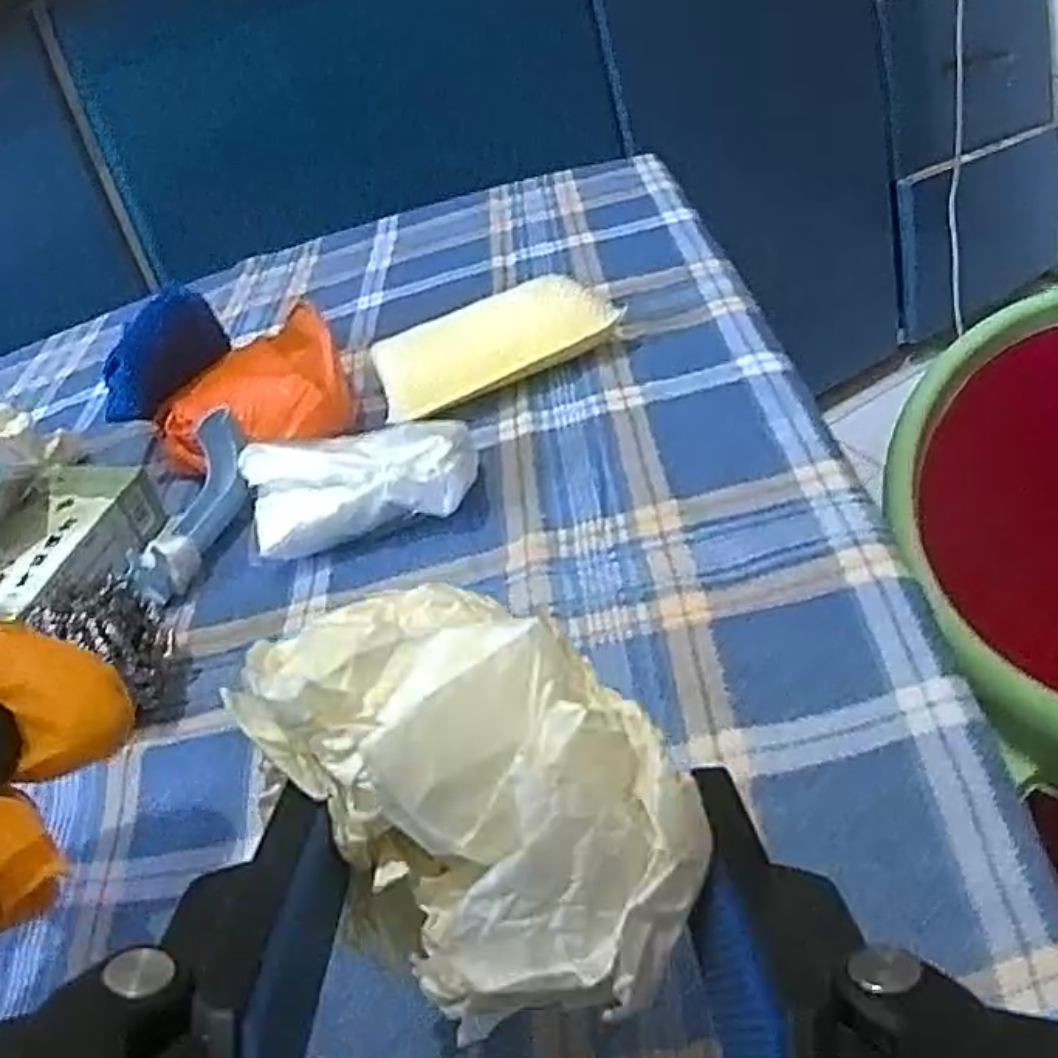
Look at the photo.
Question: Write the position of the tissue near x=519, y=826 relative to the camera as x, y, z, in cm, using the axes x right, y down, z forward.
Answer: (0.1, 2.9, 9.8)

